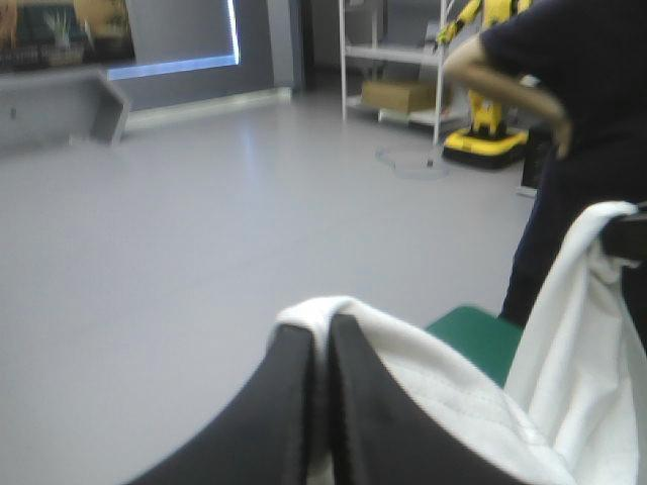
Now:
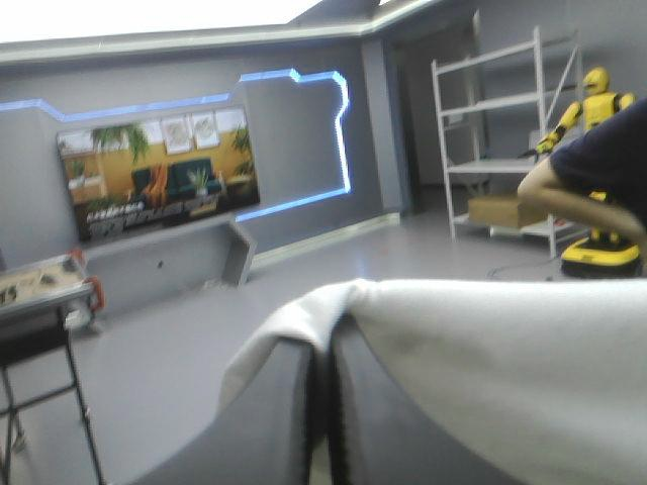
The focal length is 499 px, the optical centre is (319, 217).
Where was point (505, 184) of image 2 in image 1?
[400, 72]
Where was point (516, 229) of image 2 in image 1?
[405, 115]
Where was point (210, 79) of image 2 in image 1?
out of view
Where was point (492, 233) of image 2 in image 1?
[381, 119]
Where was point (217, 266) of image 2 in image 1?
[85, 121]
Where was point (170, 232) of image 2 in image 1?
[23, 79]
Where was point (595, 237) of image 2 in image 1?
[476, 129]
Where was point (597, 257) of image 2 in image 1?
[477, 146]
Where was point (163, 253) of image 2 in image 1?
[16, 100]
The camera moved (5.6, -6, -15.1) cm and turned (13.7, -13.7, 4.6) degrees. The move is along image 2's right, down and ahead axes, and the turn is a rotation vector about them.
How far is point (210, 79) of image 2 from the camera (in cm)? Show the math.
Same point in image 1: out of view, so can't triangulate
Depth ~ 539.9 cm
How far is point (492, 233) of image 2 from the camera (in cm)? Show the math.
Same point in image 1: (381, 119)
Lens distortion: small
Without the rotation = (381, 119) rotated by (-13.7, 13.7, -4.6) degrees = (503, 228)
Disparity in x = 503 - 492 = 11 px
Pixels from centre = 503 - 319 = 184 px
Depth = (focal length * move right - pixels from centre * move ahead) / disparity = (499 * 5.6 - 184 * (-15.1)) / 11 = (2794.4 - (-2778.4)) / 11 = 5572.8 / 11 = 506.6 cm
